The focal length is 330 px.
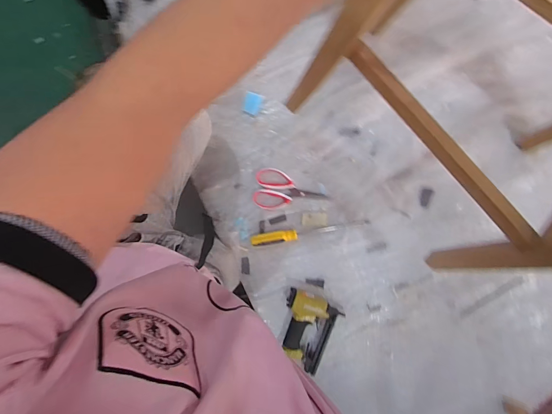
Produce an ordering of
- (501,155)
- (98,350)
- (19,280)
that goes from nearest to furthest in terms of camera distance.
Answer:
(19,280) < (98,350) < (501,155)

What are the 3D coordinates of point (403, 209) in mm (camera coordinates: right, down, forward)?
(299, 5, 800)

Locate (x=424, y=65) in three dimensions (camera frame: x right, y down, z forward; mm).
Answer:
(332, -317, 760)

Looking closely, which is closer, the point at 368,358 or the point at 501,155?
the point at 501,155

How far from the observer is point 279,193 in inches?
32.08

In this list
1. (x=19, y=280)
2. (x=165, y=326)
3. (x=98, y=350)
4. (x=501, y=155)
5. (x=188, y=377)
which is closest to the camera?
(x=19, y=280)

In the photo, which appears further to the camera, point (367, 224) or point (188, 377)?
point (367, 224)

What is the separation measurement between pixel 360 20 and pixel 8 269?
432 mm

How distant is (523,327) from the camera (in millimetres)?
827

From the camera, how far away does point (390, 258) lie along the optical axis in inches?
32.13

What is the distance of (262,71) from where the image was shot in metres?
0.773

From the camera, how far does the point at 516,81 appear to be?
75.1cm

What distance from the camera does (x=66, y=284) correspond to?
0.561 ft

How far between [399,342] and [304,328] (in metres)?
0.238

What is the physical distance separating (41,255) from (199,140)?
0.545 metres

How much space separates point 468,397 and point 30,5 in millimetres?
2331

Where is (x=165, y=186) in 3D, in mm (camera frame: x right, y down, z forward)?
(-201, -37, 598)

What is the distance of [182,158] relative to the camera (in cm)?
63.2

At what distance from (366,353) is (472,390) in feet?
0.892

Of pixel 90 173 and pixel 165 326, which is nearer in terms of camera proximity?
pixel 90 173

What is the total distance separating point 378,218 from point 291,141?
0.277 m

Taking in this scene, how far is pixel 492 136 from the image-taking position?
2.471 ft

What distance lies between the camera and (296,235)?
82.0 centimetres
